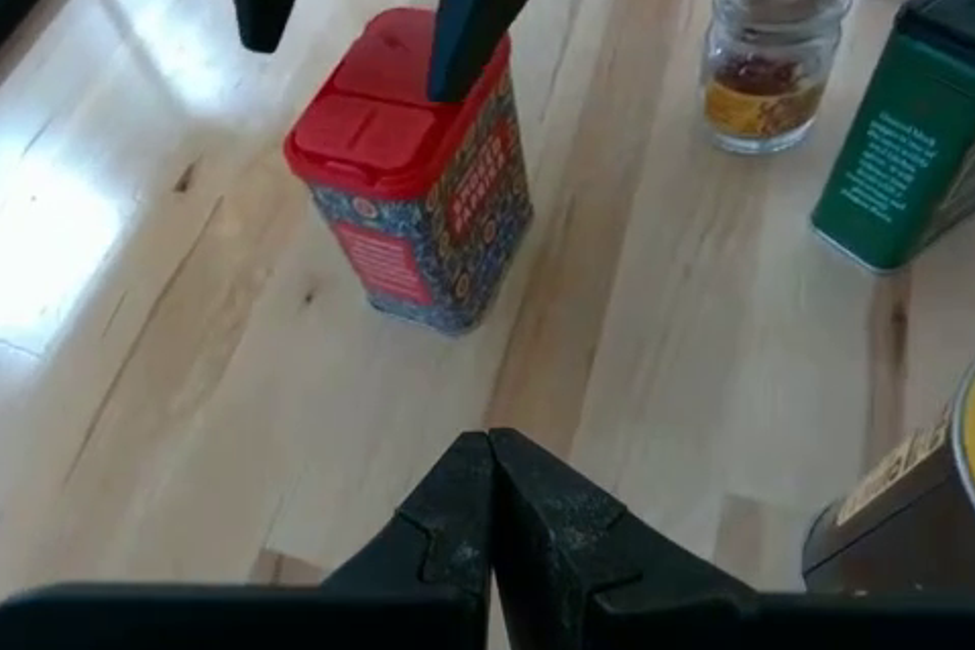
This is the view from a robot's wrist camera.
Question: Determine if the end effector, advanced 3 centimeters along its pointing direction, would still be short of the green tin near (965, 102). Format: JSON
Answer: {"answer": true}

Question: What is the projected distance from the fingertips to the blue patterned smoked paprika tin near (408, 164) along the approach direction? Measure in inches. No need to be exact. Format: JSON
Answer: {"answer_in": 3}

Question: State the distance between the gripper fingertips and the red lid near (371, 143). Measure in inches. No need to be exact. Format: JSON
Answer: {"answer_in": 4}

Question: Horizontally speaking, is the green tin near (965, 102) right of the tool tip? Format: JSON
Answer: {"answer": true}

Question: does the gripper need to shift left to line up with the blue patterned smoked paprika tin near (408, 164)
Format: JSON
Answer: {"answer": true}

